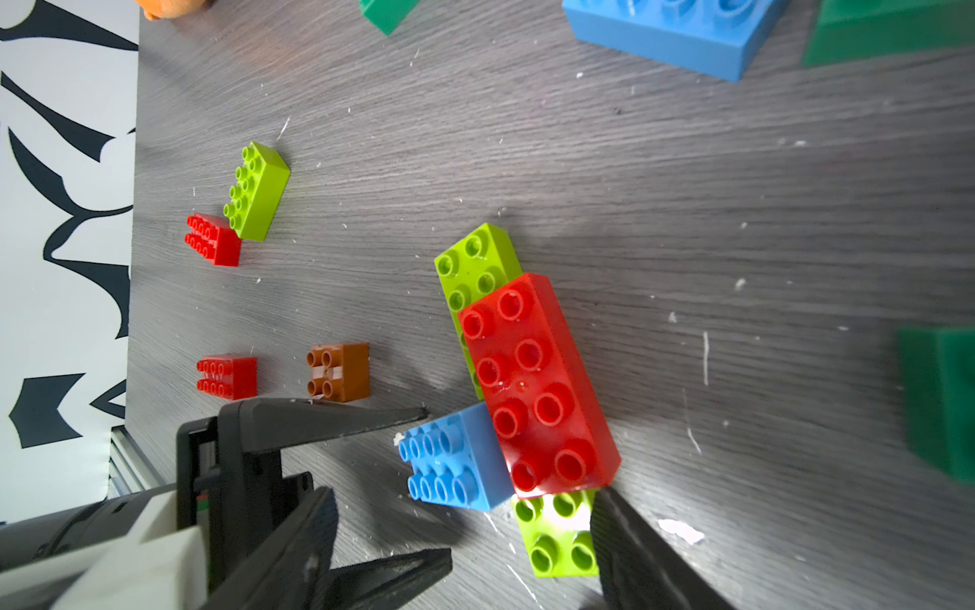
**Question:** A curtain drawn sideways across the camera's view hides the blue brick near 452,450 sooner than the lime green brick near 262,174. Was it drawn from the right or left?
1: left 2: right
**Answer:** 2: right

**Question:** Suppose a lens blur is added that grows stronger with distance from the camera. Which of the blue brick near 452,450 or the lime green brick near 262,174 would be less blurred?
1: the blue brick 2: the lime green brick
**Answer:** 1: the blue brick

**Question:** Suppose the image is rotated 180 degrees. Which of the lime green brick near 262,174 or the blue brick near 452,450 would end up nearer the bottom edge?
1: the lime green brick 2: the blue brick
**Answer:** 1: the lime green brick

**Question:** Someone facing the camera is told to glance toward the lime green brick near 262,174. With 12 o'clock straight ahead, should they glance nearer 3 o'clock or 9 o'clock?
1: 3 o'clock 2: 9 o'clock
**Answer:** 1: 3 o'clock

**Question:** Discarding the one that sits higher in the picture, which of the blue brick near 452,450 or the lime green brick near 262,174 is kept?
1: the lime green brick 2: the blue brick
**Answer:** 2: the blue brick

